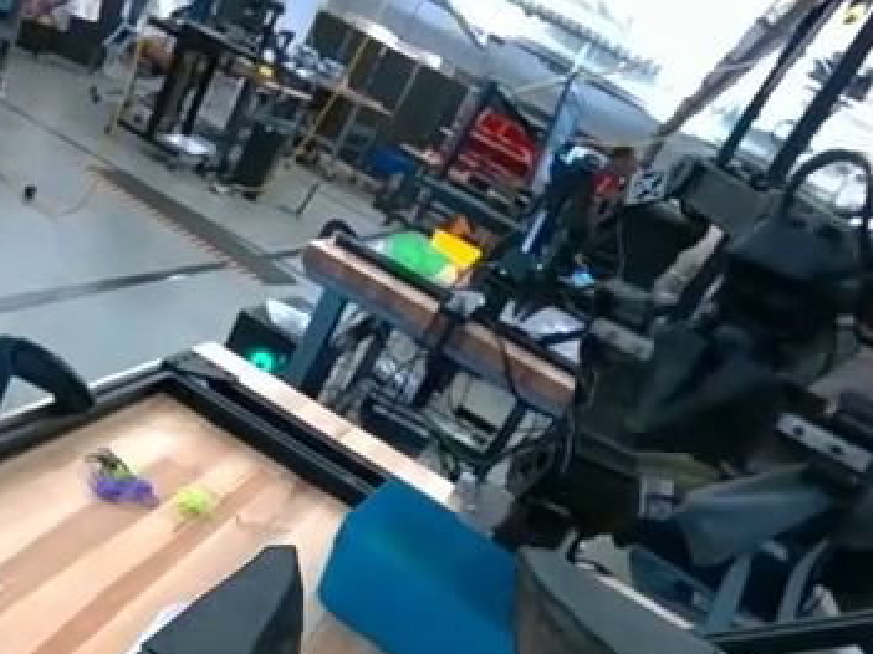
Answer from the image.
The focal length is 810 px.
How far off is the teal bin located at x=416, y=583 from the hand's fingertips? About 45 centimeters straight-line.
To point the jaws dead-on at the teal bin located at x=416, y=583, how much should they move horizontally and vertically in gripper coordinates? You'd move 4 centimeters to the right and 22 centimeters down.
